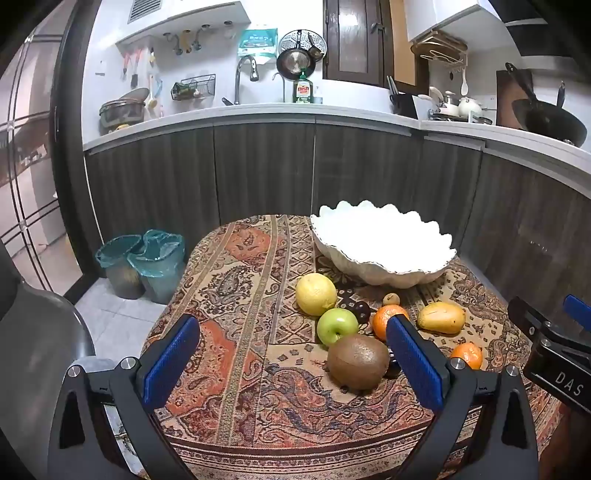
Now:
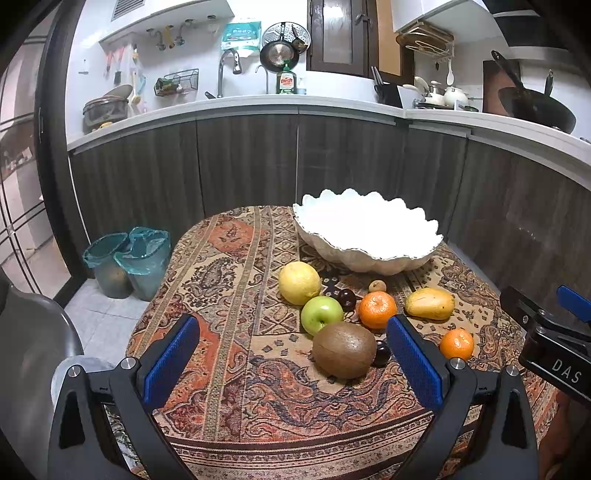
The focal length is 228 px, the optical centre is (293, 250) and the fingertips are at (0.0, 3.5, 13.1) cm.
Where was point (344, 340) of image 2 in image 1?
[359, 352]
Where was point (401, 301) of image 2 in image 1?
[413, 314]
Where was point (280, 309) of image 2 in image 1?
[296, 319]
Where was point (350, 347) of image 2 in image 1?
[364, 359]
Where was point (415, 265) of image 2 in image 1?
[429, 279]
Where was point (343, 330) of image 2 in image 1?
[357, 342]
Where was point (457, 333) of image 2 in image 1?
[467, 347]
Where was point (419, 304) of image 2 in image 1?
[431, 317]
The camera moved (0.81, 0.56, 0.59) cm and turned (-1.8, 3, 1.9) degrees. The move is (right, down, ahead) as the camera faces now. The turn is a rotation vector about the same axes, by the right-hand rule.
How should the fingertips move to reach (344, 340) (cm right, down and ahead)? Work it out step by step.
In image 1: (359, 352)
Lens distortion: too large to triangulate
Depth by eye ≈ 19.0 cm
Right of the camera ≈ 4.6 cm
Down from the camera ≈ 8.1 cm
From the fingertips = (right, down, depth) − fingertips = (4.6, 8.1, 19.0) − (0.0, 3.5, 13.1) = (4.6, 4.6, 5.9) cm
Between the fingers? no
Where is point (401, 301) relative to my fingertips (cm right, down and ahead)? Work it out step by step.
In image 1: (413, 314)
Lens distortion: too large to triangulate
Depth by eye ≈ 30.1 cm
Right of the camera ≈ 15.9 cm
Down from the camera ≈ 7.4 cm
From the fingertips = (right, down, depth) − fingertips = (15.9, 7.4, 30.1) − (0.0, 3.5, 13.1) = (15.9, 3.9, 17.0) cm
Between the fingers? no
